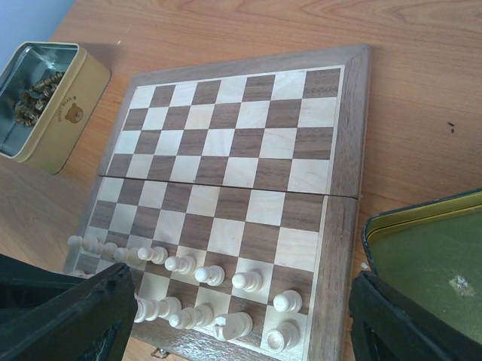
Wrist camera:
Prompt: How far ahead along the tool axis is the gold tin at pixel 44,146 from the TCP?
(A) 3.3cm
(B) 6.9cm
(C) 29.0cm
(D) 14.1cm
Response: C

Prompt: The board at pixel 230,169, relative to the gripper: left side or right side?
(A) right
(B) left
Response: B

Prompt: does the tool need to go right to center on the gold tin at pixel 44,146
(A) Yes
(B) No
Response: B

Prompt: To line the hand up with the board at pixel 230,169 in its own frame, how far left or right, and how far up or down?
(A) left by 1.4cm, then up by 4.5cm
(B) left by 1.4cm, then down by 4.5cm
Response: B

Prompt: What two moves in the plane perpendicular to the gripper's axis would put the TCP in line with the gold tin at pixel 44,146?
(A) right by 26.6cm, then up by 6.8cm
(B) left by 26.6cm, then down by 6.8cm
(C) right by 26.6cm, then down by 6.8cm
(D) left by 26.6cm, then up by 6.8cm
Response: B

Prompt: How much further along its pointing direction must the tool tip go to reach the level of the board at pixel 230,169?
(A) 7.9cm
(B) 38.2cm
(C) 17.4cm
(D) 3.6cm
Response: C

